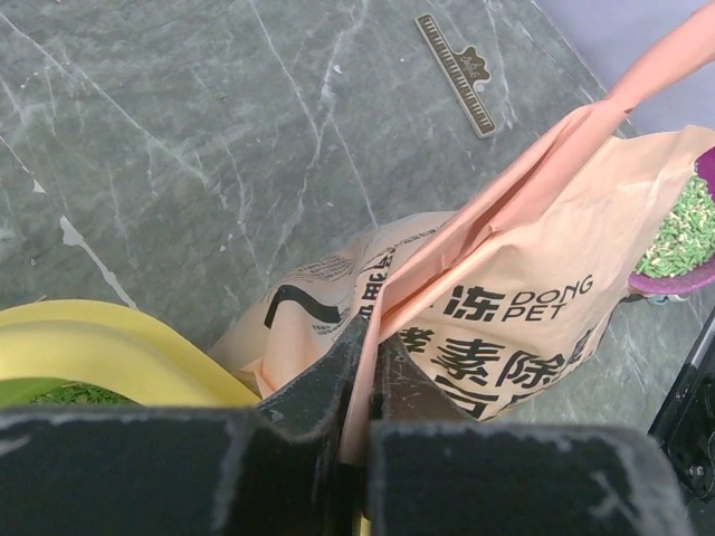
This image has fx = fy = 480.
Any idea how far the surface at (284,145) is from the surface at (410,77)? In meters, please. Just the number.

0.164

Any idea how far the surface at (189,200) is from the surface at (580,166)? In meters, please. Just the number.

0.296

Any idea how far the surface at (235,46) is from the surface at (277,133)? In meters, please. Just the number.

0.087

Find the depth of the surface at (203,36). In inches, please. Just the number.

16.0

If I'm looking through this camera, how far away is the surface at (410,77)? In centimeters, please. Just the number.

47.8

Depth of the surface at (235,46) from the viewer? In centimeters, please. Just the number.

41.4

